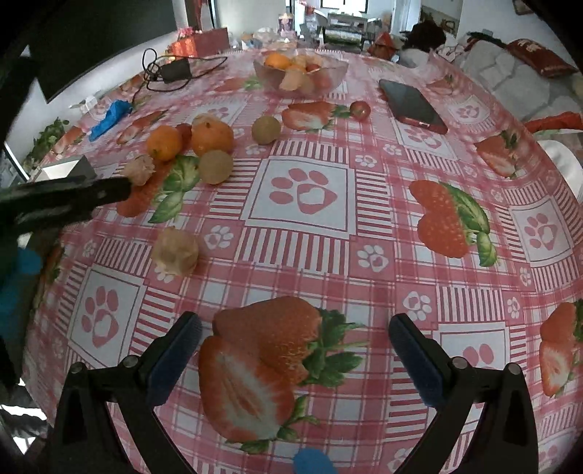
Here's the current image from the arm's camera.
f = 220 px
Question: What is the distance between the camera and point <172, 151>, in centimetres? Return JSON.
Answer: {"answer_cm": 17.0}

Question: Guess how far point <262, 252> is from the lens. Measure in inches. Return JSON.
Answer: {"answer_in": 5.2}

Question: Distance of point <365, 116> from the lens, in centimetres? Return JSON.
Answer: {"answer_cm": 20.3}

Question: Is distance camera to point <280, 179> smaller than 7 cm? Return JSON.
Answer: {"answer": false}

